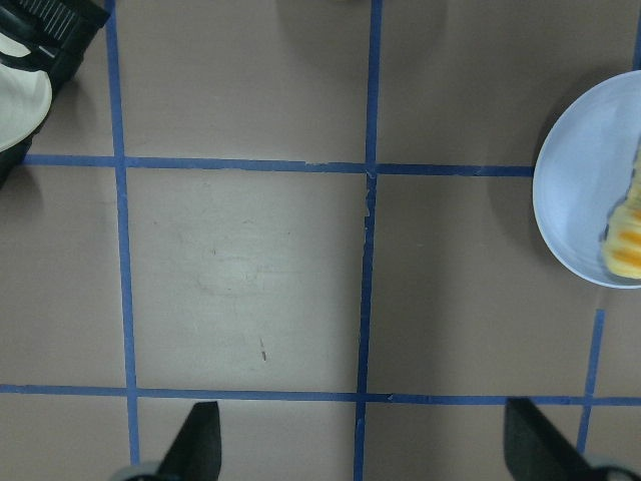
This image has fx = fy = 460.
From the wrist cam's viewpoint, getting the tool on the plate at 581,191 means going up.
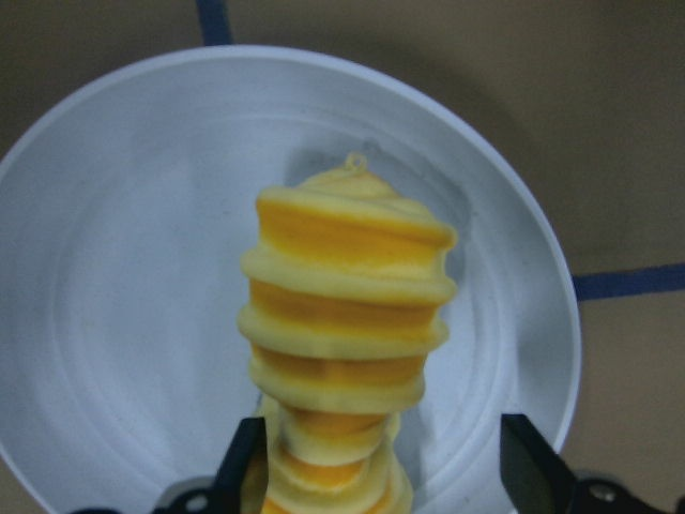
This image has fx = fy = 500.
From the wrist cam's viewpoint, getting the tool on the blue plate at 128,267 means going up.
